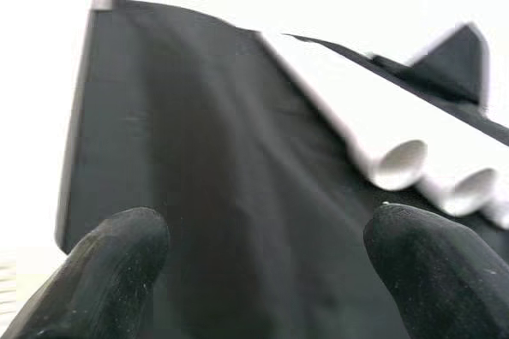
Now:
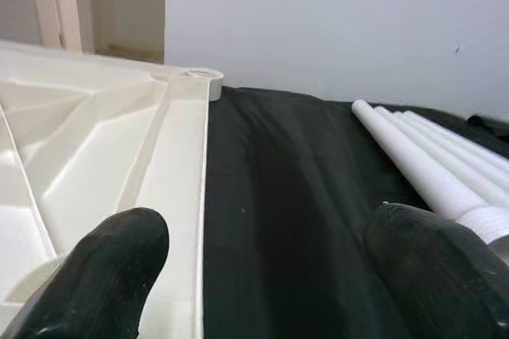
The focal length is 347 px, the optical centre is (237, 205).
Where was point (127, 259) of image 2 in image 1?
on the gripper
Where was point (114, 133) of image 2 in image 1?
out of view
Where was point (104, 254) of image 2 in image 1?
on the gripper
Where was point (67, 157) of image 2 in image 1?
out of view
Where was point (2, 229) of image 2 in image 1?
out of view
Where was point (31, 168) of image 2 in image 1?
out of view
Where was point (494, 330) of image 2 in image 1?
on the gripper
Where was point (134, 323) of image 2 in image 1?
on the gripper
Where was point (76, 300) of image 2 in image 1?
on the gripper
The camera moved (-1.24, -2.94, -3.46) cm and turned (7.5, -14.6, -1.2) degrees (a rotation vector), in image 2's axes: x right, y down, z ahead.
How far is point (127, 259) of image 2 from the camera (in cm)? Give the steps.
In image 1: it moves with the camera, so can't triangulate
Estimated depth ≈ 7.2 cm
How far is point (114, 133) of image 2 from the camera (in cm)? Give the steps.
In image 1: out of view, so can't triangulate
Estimated depth ≈ 33.8 cm
